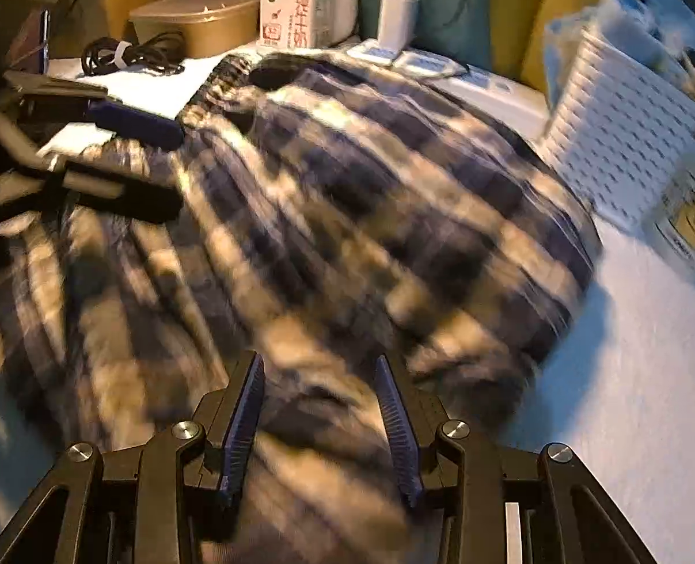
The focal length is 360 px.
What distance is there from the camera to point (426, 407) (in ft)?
0.286

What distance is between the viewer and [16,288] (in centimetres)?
10.9

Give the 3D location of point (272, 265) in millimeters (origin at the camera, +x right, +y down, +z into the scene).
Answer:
(-28, -6, 132)

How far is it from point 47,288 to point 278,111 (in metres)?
0.135

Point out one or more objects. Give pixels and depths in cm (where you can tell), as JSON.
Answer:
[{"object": "pants", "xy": [352, 202], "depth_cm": 12.9}, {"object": "coiled black cable", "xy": [133, 53]}, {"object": "milk carton", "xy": [297, 1], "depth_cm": 25.6}, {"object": "basket", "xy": [623, 128]}, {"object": "tan container", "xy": [202, 21], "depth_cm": 26.8}]

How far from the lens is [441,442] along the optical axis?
0.074 m

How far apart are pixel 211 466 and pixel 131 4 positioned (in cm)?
51.4

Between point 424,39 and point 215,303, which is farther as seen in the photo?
point 424,39

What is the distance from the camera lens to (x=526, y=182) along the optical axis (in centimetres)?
14.0

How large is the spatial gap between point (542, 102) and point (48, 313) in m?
0.384

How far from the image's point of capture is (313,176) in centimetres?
13.2

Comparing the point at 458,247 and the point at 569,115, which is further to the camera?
the point at 569,115

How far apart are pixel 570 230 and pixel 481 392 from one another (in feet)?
0.268

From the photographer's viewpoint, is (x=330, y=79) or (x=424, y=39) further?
(x=424, y=39)

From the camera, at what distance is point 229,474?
0.068 meters

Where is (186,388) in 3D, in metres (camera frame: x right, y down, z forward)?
(-0.057, 0.038, 0.113)

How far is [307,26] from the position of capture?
0.273 metres

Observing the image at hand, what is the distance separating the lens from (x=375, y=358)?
12.2cm
